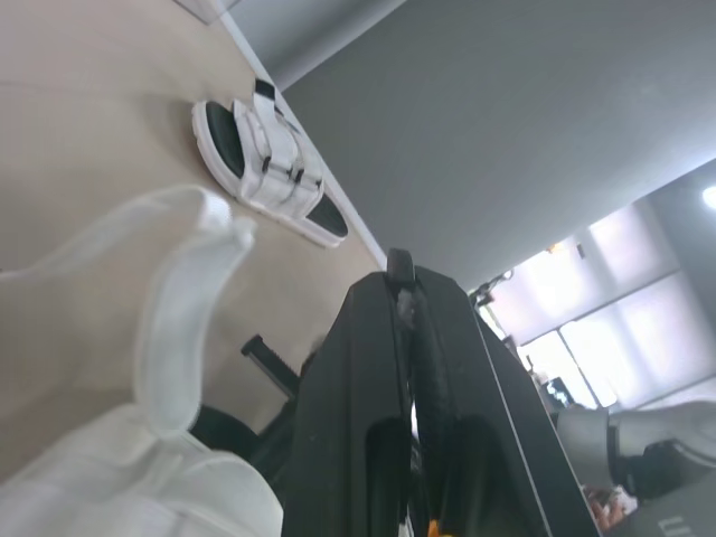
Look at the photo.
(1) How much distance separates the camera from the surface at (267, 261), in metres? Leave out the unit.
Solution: 0.391
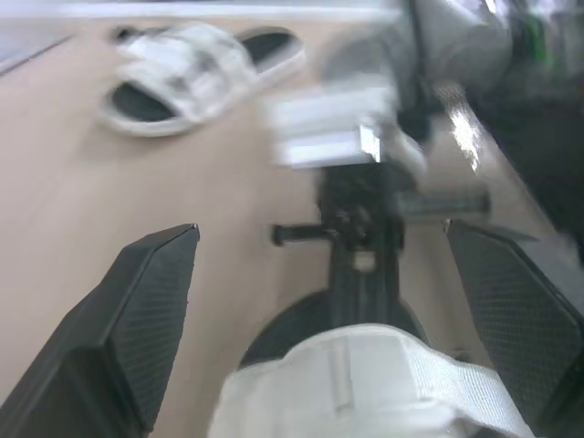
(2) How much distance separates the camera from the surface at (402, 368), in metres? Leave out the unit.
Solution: 0.120
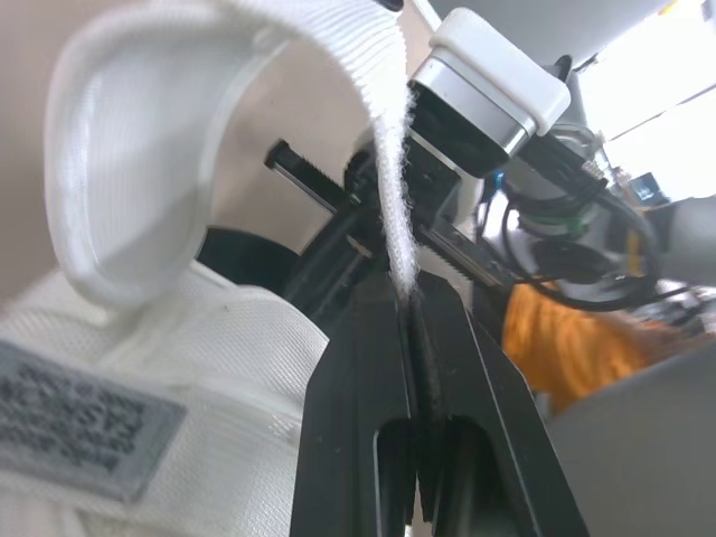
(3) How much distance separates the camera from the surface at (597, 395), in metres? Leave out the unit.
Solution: 0.267
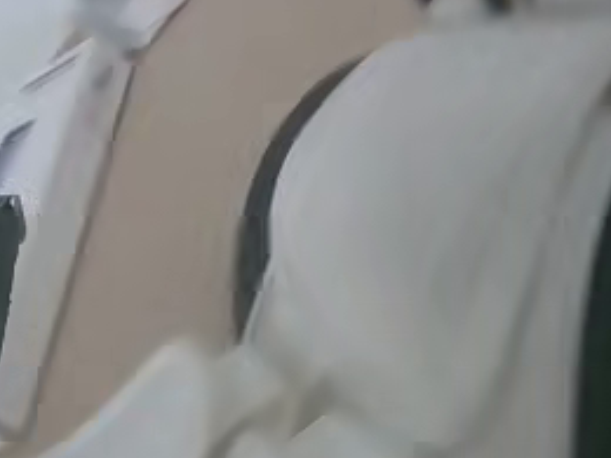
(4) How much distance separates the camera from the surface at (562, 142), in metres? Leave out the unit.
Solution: 0.128
